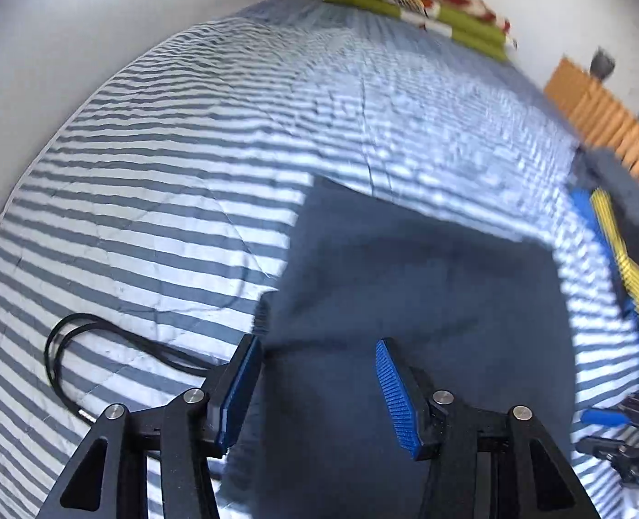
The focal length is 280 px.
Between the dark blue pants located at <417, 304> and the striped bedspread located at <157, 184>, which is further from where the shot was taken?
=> The striped bedspread.
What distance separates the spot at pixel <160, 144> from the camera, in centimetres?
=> 25.6 centimetres.
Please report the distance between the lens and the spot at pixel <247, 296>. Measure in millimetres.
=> 193 millimetres.
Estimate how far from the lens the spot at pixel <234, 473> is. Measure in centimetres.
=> 12.9 centimetres.
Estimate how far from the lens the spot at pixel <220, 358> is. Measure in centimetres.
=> 16.9 centimetres.
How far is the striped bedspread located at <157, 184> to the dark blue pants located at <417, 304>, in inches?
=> 9.9 inches.
